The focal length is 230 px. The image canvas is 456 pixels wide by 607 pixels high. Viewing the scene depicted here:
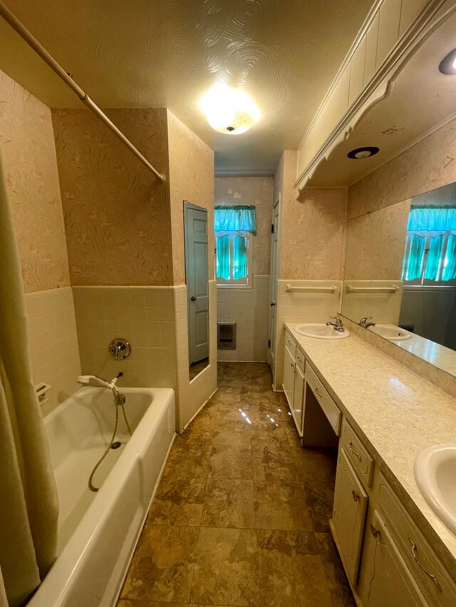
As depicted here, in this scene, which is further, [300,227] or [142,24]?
[300,227]

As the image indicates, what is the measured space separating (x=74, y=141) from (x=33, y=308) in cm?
119

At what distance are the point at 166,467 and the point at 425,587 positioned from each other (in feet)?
4.88

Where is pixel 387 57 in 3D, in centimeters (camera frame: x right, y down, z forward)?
(57, -88, 83)

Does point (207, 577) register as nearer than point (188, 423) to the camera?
Yes

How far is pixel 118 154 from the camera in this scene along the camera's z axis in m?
1.65

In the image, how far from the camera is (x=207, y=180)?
2.17 metres

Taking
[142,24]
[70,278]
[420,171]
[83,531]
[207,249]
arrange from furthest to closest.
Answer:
[207,249] > [70,278] > [420,171] > [142,24] > [83,531]

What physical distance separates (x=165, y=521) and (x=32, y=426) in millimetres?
1147

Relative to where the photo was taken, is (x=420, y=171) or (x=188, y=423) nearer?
(x=420, y=171)

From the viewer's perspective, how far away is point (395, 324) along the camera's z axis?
1.56 meters

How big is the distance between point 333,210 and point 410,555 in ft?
7.65

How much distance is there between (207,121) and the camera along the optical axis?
1732 millimetres

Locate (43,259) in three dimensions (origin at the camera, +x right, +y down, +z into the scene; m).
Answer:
(-1.22, -0.29, 1.54)

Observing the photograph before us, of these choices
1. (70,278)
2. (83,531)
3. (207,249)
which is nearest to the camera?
(83,531)

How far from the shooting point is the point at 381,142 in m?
1.40

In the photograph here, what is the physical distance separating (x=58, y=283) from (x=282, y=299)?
1.94 m

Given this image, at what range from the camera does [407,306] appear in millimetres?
1450

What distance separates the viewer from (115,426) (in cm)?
169

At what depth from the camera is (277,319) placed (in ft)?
8.09

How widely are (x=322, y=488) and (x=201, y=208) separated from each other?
229 cm

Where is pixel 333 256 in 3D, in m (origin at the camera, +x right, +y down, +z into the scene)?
(1.05, -0.47, 2.33)

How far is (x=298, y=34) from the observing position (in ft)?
3.44
